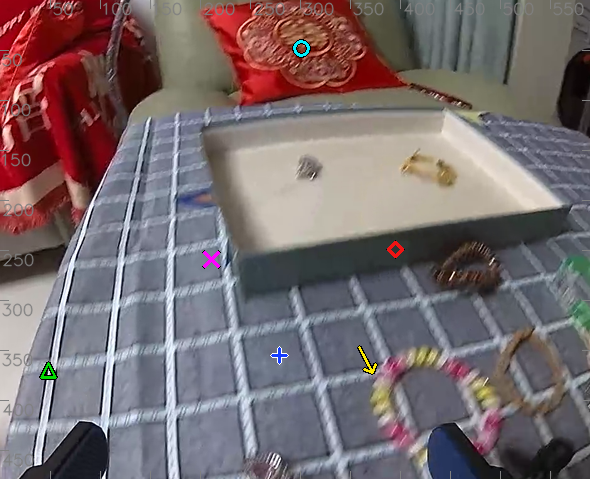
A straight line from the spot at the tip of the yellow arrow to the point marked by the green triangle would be 19.2 centimetres long.
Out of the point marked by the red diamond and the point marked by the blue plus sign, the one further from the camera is the point marked by the red diamond.
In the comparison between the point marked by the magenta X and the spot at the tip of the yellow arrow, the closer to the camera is the spot at the tip of the yellow arrow.
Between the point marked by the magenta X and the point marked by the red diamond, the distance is 12.4 centimetres.
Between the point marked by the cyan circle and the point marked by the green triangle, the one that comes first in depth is the point marked by the green triangle.
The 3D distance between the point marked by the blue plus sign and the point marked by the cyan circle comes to 84.4 centimetres.
